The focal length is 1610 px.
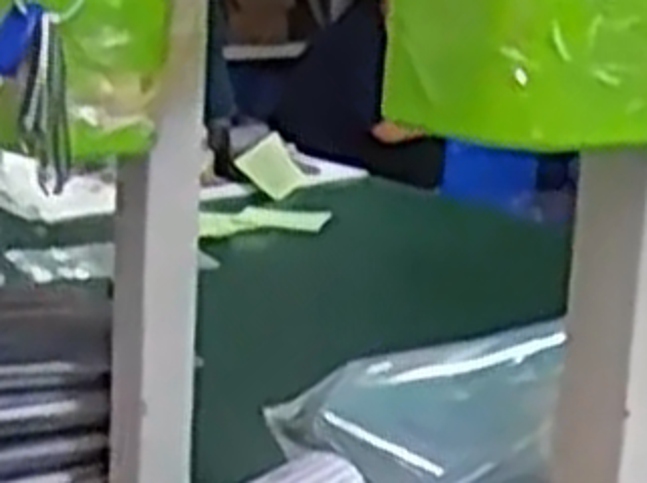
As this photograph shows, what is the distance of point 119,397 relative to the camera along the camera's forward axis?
81.0 centimetres

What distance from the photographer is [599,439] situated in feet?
1.730

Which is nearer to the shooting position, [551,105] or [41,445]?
[551,105]

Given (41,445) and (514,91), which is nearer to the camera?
(514,91)

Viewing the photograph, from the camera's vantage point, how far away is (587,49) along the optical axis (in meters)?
0.450

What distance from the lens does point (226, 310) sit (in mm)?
2002

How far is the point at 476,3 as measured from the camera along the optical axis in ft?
1.516

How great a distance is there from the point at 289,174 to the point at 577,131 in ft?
5.082

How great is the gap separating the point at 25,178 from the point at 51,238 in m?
0.373

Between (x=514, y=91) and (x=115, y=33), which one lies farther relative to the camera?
(x=115, y=33)

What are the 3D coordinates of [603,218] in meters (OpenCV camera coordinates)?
(0.087, -0.007, 0.512)

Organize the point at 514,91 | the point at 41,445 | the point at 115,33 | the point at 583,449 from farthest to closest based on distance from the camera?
the point at 41,445 > the point at 115,33 > the point at 583,449 > the point at 514,91

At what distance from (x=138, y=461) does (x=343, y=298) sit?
1289 mm

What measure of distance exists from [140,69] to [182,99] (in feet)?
0.099

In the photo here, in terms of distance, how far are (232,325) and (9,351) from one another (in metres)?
1.245

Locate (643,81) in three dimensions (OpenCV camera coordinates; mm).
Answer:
(89, -44, 462)

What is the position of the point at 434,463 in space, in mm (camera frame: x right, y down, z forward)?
(62, 126, 917)

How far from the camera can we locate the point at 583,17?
0.449 meters

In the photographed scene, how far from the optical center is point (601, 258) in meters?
0.516

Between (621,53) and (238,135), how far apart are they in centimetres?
156.6

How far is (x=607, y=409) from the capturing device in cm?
52.3

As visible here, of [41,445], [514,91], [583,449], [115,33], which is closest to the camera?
[514,91]

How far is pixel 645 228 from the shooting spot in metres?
0.508
